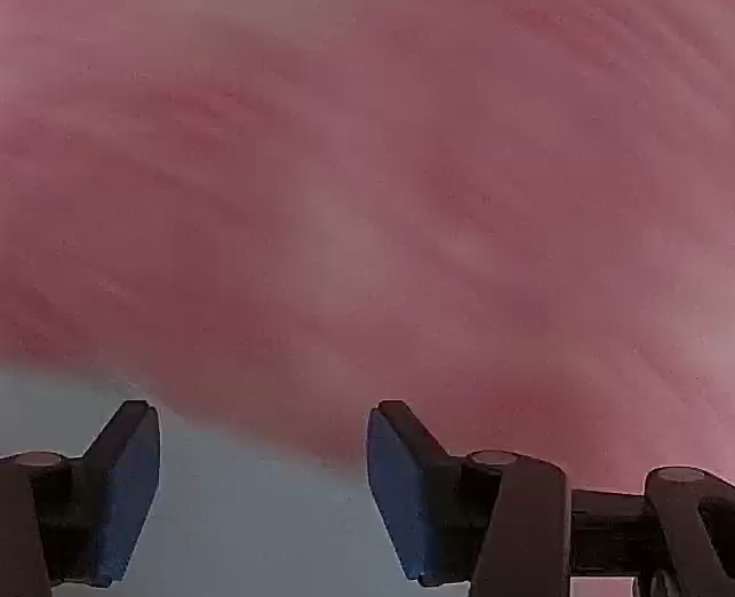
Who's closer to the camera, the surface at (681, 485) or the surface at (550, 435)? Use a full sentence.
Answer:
From the camera's viewpoint, the closer of the surface at (681, 485) and the surface at (550, 435) is the surface at (681, 485).
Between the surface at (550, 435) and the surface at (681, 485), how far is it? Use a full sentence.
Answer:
distance from the surface at (681, 485) to the surface at (550, 435) is roughly 12.2cm
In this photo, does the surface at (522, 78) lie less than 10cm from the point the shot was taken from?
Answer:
No.
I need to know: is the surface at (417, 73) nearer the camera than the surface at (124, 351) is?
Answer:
No.
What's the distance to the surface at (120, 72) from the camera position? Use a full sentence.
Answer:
The picture puts the surface at (120, 72) at a depth of 25.2cm.
